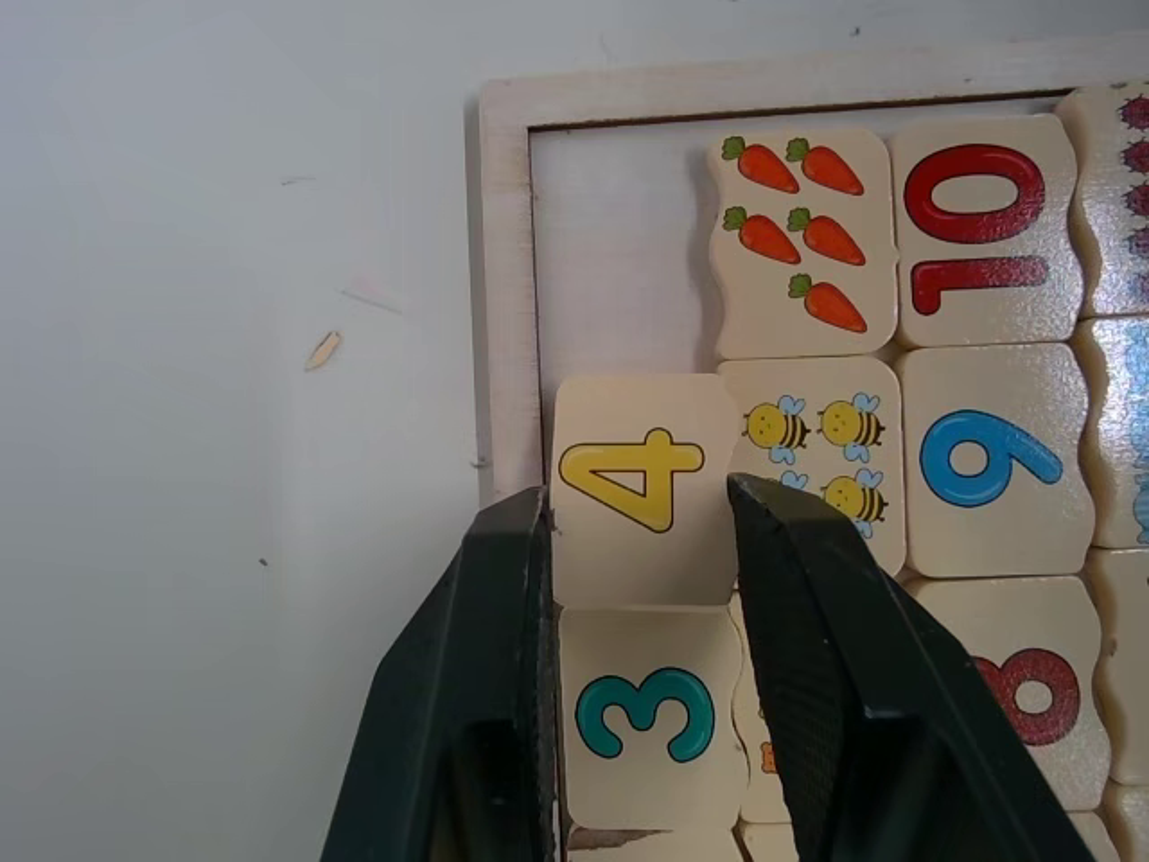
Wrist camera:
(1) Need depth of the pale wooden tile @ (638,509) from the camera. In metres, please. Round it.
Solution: Roughly 0.10 metres.
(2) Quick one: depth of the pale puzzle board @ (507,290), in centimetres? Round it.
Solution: Somewhere near 12 centimetres.
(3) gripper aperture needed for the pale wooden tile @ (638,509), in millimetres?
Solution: It measures about 25 millimetres.
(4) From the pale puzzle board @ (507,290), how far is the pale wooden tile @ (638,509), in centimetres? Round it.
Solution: About 4 centimetres, straight-line.
